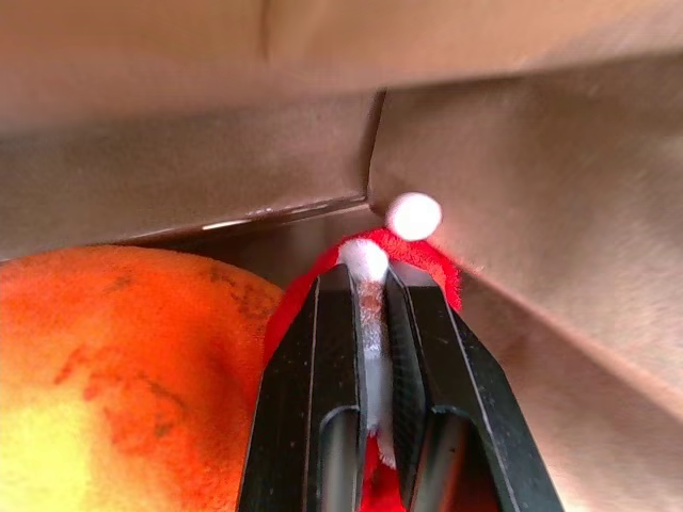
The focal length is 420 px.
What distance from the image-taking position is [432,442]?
62 millimetres

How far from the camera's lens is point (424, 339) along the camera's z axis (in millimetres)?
69

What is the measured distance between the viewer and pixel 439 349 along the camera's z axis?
68 millimetres

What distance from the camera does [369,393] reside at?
0.07 metres

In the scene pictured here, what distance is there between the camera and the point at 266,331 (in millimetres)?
104

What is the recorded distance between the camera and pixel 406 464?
0.219ft

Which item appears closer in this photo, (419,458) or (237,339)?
(419,458)

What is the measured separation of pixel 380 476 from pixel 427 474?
1.09 inches

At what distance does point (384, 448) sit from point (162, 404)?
47mm

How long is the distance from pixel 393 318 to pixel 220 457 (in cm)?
4.6

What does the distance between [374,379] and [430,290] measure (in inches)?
0.83

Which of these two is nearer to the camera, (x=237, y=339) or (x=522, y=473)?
(x=522, y=473)

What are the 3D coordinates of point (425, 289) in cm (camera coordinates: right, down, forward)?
(1.8, 0.7, 8.4)

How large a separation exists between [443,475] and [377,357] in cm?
2.2

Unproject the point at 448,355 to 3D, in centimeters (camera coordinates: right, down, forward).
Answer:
(1.8, 1.6, 6.8)

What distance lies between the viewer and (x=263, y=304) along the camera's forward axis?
0.367ft

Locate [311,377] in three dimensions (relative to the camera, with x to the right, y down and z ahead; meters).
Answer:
(-0.004, 0.018, 0.063)

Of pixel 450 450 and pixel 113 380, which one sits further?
pixel 113 380

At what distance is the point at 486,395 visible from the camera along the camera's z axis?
64mm

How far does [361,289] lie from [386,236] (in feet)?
0.07

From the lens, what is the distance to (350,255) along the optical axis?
0.10 meters
